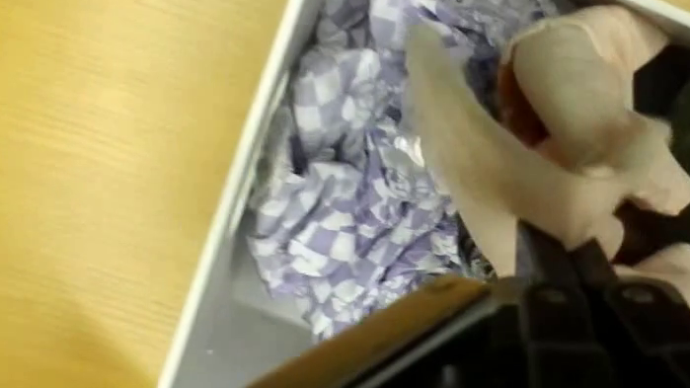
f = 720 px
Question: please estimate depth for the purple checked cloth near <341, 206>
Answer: Roughly 38.3 centimeters.

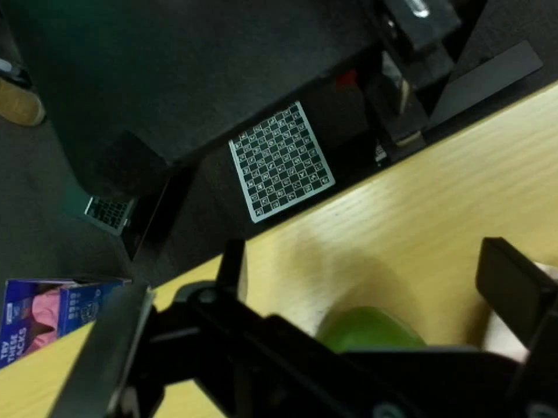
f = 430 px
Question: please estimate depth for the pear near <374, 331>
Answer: Roughly 23.0 centimeters.

